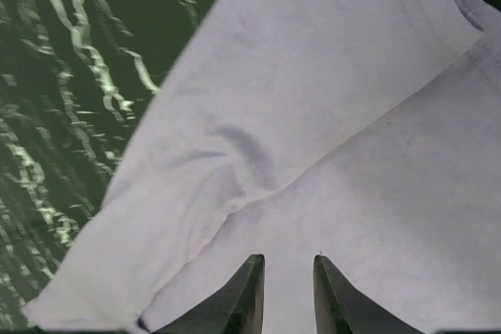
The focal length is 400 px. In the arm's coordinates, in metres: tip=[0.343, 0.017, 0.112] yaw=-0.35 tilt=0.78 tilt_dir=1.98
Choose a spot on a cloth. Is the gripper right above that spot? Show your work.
Cloth: at (414, 149)
Going straight down, the gripper lands at: (382, 200)
Gap right in the image: about 0.017 m
Gap up in the image: about 0.031 m
Image right, in the arm's axes = (cos(yaw), sin(yaw)) = (cos(-0.35), sin(-0.35)) = (0.939, -0.343)
Image up, in the arm's axes = (-sin(yaw), cos(yaw)) = (0.343, 0.939)
Move = gap right * image right + gap up * image up = 0.017 * (0.939, -0.343) + 0.031 * (0.343, 0.939) = (0.027, 0.023) m
New position = tip + move = (0.343, 0.017) + (0.027, 0.023) = (0.370, 0.040) m
Distance to move = sqrt(0.027^2 + 0.023^2) = 0.035 m
Lined up (within 0.02 m)? 0.035 >= 0.02, so no
